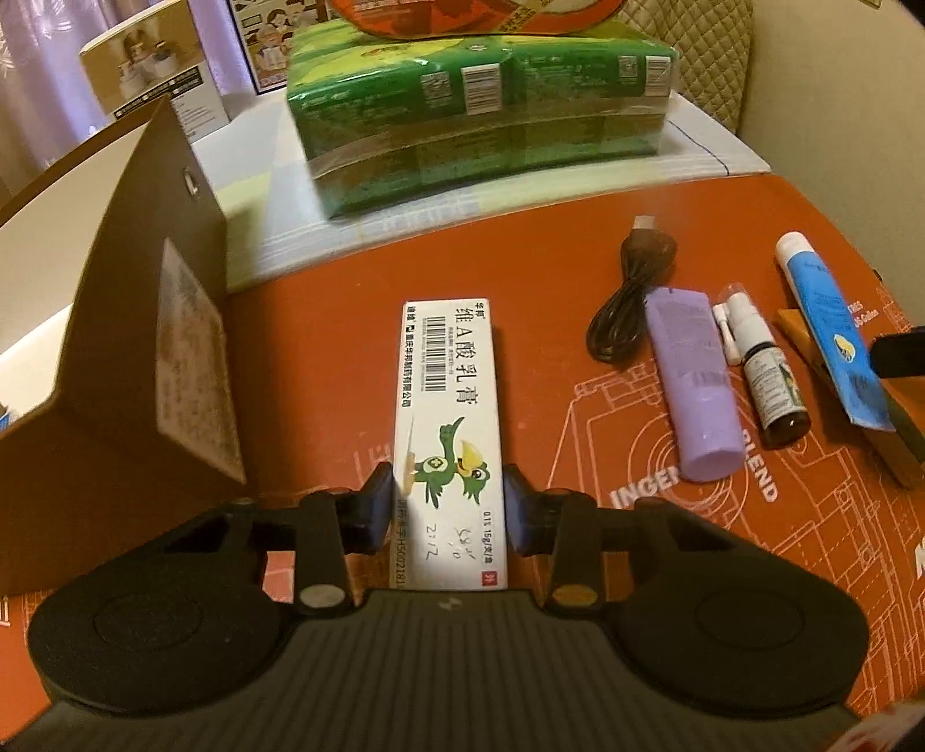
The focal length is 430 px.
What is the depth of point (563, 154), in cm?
27.3
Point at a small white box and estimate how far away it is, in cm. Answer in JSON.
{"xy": [448, 541], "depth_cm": 13.0}
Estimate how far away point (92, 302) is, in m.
0.09
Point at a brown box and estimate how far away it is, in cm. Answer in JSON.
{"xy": [120, 442], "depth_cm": 9.1}
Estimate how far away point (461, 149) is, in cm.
25.0
